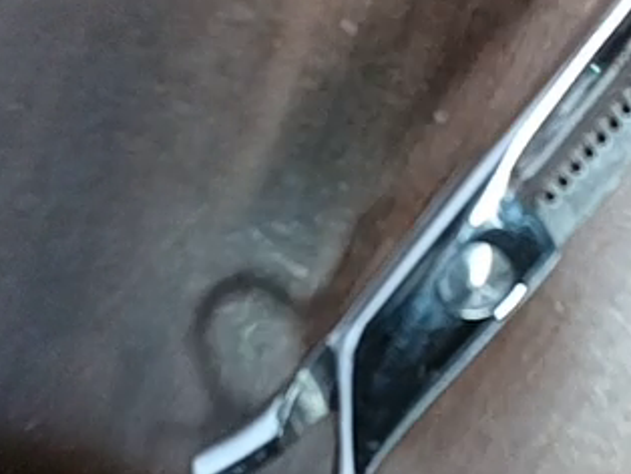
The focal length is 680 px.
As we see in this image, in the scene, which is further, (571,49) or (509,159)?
(571,49)

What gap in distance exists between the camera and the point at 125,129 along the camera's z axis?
106 millimetres

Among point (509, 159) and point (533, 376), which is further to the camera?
point (533, 376)

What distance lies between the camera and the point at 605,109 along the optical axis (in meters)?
0.06

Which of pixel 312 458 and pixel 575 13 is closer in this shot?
pixel 575 13

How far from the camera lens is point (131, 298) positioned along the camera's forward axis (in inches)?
4.55

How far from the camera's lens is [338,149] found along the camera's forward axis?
9.9 cm

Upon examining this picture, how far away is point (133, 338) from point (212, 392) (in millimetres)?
17

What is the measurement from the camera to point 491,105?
9.2 centimetres

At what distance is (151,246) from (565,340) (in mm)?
69

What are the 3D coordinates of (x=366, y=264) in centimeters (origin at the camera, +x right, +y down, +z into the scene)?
(0.8, 0.4, 10.3)

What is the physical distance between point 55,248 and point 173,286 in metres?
0.02

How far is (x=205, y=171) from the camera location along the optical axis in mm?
105

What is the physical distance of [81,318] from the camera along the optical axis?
0.12 meters

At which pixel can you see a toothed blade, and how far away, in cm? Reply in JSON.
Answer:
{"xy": [511, 242], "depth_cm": 6.4}

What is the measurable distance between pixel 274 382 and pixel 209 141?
4.2cm

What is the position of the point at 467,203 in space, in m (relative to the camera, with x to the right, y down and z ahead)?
(0.015, -0.003, 0.065)

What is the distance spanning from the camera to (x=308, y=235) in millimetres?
104
